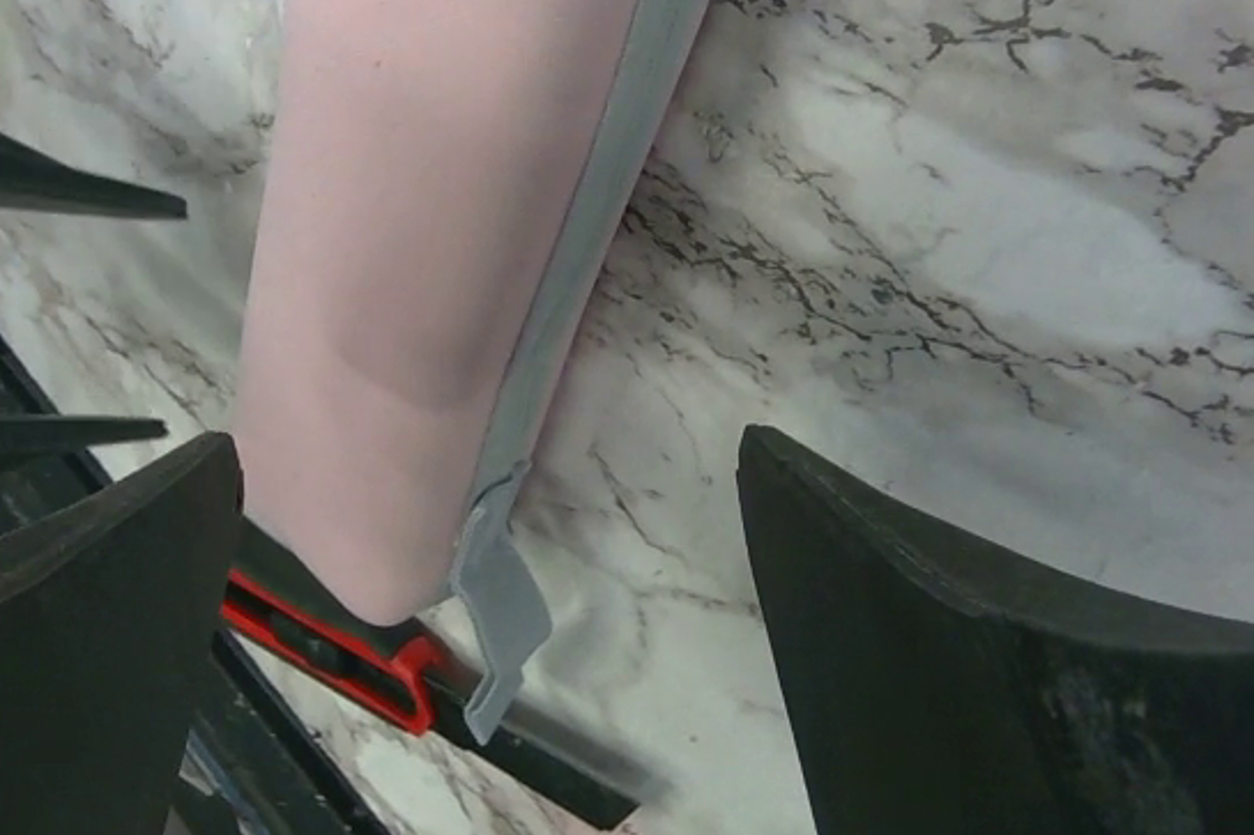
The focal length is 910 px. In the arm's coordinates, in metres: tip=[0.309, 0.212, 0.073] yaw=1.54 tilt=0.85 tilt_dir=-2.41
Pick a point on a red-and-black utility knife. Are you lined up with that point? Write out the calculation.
Red-and-black utility knife: pixel (403, 675)
Going straight down, the gripper lands at: (667, 355)
Error right in the picture ~ -0.074 m
Error up in the picture ~ -0.108 m
Picture right, in the arm's axes = (cos(yaw), sin(yaw)) = (cos(1.54), sin(1.54)) = (0.031, 1.000)
Picture up, in the arm's axes = (-sin(yaw), cos(yaw)) = (-1.000, 0.031)
Move = error right * picture right + error up * picture up = -0.074 * (0.031, 1.000) + (-0.108) * (-1.000, 0.031) = (0.106, -0.077) m
Goal = tip + move = (0.309, 0.212) + (0.106, -0.077) = (0.415, 0.135) m
Length of the move = sqrt(0.106**2 + (-0.077)**2) = 0.131 m
Lined up (within 0.02 m)? 0.131 >= 0.02, so no
